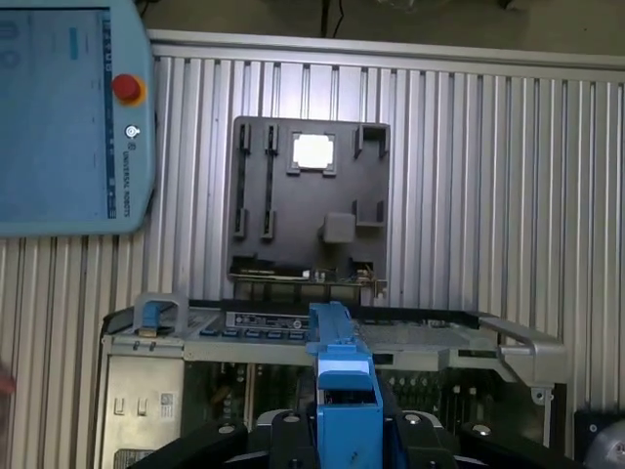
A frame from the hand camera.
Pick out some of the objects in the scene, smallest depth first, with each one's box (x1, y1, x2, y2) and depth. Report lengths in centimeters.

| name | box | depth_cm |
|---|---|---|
| metal server chassis | [91, 293, 566, 469] | 32.8 |
| gray plastic block | [320, 213, 356, 244] | 36.3 |
| metal server chassis | [0, 31, 625, 469] | 52.1 |

